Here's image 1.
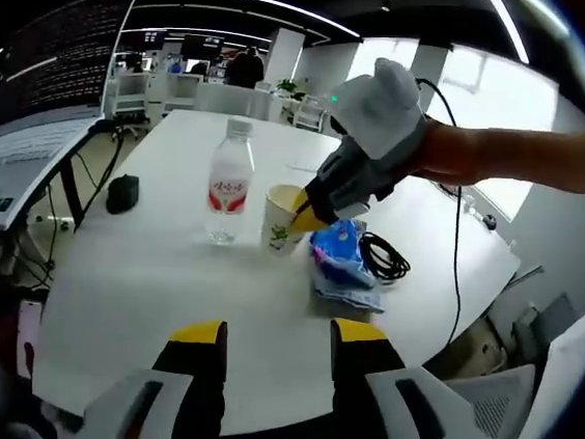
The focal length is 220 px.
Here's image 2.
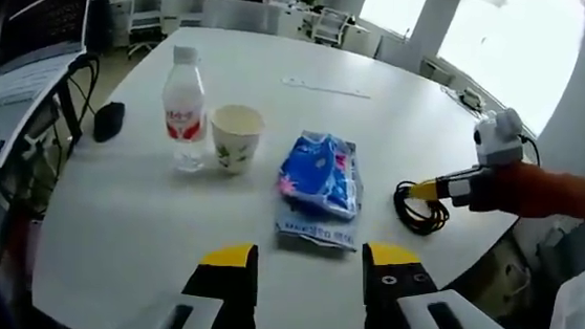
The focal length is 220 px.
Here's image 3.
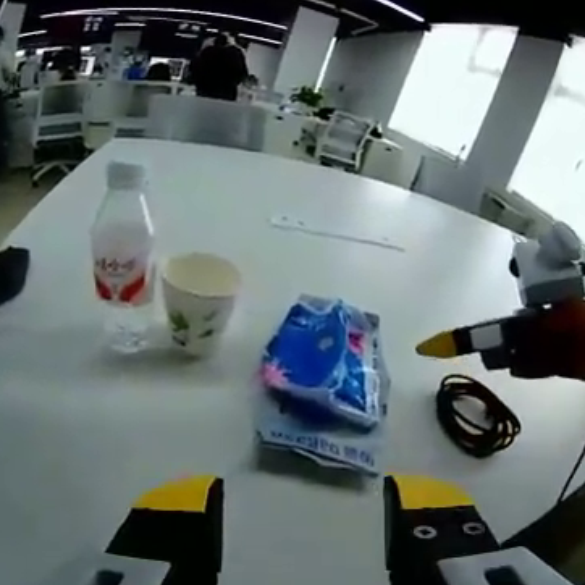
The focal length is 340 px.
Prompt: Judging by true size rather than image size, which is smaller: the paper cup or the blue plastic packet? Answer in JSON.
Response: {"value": "paper cup"}

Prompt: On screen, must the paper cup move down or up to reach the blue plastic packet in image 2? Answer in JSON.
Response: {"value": "down"}

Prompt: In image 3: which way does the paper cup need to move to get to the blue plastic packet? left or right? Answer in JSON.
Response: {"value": "right"}

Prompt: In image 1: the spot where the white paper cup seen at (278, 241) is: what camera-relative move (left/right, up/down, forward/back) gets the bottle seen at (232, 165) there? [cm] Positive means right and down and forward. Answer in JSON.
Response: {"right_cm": 5.0, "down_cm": 8.6, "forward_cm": 4.6}

